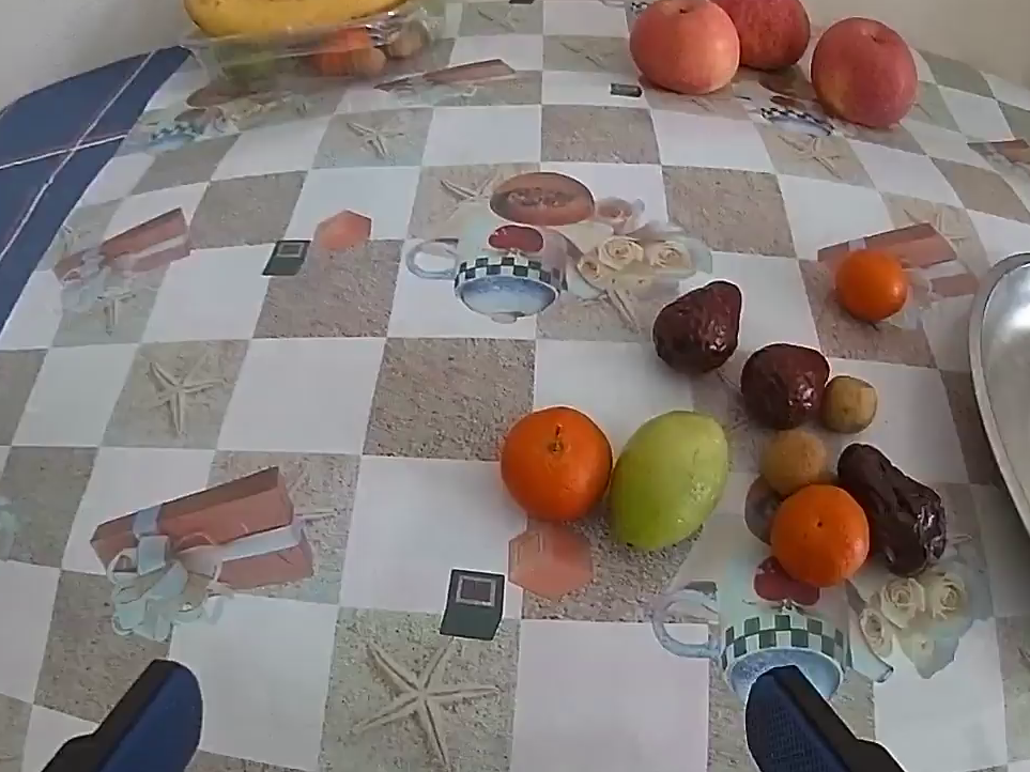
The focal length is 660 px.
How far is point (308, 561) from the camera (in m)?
0.24
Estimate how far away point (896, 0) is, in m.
0.36
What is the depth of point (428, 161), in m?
0.34
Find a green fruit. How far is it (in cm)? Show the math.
Pixel: (673, 466)
Edge pixels: (645, 550), (691, 411)
Size in pixels = sqrt((691 - 645)**2 + (550 - 411)**2) = 146 px
True size ~ 5.0 cm
Depth = focal length * true size / size in pixels = 660 * 5.0 / 146 = 22.6 cm
